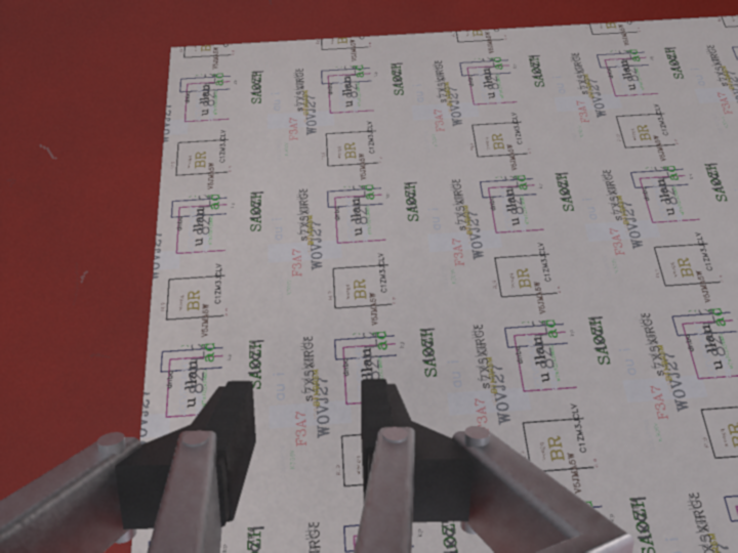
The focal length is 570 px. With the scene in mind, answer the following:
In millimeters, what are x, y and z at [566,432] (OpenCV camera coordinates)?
(61, 48, 176)

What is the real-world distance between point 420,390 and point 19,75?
202 mm

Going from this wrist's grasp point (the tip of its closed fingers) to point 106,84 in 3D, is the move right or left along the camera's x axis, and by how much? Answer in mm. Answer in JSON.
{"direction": "left", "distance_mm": 91}

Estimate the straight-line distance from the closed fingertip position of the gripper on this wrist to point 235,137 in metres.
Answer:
0.126

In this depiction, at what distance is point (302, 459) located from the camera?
17.3 centimetres

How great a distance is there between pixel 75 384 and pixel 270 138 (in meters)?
0.109

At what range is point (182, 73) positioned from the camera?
0.229 metres

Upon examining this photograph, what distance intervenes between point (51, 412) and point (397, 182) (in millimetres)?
138

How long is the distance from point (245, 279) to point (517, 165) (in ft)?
0.354

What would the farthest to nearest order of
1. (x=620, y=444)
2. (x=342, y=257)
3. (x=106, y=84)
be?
(x=106, y=84) → (x=342, y=257) → (x=620, y=444)

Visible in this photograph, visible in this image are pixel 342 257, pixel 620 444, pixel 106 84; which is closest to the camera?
pixel 620 444

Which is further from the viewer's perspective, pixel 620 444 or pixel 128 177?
pixel 128 177

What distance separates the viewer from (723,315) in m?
0.190

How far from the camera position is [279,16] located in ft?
0.791

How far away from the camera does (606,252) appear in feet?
0.652

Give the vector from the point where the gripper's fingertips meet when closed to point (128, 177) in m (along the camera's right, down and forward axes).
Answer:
(-0.075, -0.068, 0.079)

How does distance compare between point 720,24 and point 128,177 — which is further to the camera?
point 720,24

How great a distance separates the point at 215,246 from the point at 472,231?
91 millimetres

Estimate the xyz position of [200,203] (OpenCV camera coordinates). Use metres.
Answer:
(-0.061, -0.027, 0.207)

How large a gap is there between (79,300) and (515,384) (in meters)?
0.147

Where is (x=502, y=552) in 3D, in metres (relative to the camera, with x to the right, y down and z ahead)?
(0.023, 0.047, 0.097)

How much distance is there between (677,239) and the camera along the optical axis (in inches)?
7.90

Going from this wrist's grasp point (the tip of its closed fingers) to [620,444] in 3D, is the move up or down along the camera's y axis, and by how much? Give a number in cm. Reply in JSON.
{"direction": "down", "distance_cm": 2.0}

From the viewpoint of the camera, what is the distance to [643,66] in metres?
0.230

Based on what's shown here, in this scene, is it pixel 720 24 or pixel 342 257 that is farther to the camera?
pixel 720 24

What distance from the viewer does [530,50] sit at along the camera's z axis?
233 mm

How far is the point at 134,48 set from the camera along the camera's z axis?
9.24 inches
